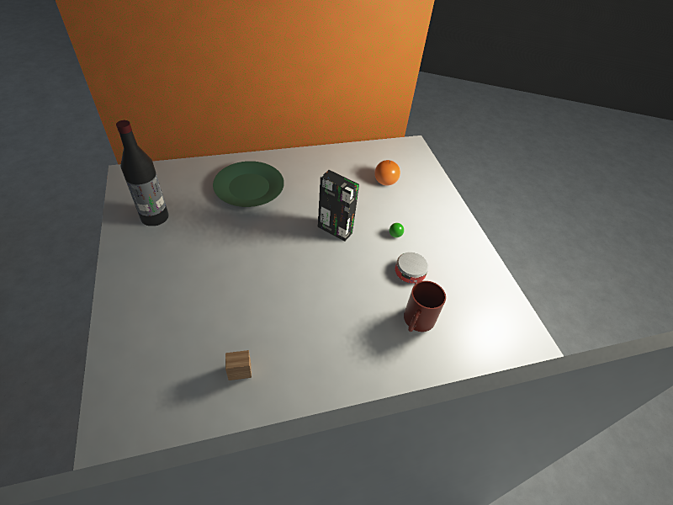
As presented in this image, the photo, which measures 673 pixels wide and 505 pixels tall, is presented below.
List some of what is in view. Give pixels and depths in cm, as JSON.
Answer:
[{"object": "bottle", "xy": [141, 178], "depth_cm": 109.0}, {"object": "can", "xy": [411, 268], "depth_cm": 113.3}, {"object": "block", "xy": [238, 365], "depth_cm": 90.0}, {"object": "plate", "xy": [248, 183], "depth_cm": 134.9}]

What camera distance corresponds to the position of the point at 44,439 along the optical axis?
1620mm

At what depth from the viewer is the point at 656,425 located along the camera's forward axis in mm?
1822

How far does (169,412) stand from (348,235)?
629mm

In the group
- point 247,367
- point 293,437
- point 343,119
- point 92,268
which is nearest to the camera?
point 293,437

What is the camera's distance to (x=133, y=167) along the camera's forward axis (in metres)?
1.065

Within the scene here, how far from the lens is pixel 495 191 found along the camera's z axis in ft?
9.017

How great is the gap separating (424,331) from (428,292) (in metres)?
0.093

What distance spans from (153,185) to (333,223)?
1.576 feet

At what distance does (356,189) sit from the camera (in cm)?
110.8

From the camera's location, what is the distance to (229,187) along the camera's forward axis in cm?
133.3

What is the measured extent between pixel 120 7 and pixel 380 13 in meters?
0.757

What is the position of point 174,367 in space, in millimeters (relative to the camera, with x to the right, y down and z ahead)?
(-352, 250, 948)

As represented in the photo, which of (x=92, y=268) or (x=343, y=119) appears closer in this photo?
(x=343, y=119)

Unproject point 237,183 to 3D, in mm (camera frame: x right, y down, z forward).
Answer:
(-306, -215, 1348)

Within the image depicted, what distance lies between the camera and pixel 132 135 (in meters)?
1.030

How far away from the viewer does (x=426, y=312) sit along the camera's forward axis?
988 millimetres

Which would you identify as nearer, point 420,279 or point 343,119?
point 420,279
